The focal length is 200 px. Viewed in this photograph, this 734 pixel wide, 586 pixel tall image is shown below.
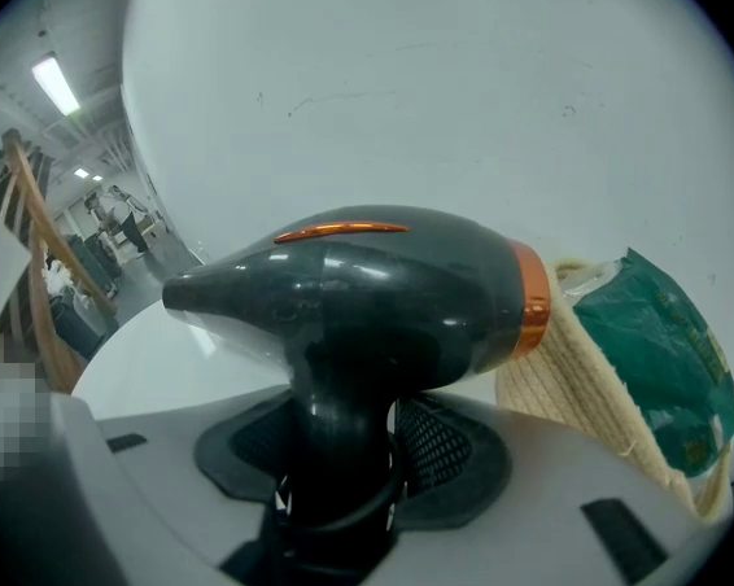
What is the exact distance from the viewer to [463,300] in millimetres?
65

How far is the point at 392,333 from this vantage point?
6.8 centimetres

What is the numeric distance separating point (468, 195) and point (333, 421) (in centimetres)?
17.4

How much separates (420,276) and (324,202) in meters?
0.199

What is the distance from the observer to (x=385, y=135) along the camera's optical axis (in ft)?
0.472

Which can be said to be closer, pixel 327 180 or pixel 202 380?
pixel 202 380

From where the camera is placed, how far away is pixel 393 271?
64mm

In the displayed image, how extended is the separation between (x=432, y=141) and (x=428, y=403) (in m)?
0.175

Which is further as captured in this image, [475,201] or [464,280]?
[475,201]

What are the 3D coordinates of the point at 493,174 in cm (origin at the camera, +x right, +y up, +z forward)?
(9.4, 8.7, 11.9)

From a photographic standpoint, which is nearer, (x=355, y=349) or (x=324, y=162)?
(x=355, y=349)

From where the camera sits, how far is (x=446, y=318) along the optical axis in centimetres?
6.6

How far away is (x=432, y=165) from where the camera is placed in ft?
0.458

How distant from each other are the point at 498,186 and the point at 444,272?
11.6 cm

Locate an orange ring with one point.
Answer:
(532,298)

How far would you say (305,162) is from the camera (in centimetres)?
20.4

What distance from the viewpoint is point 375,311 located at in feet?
0.215

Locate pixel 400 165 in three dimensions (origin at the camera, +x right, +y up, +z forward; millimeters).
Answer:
(30, 111, 154)
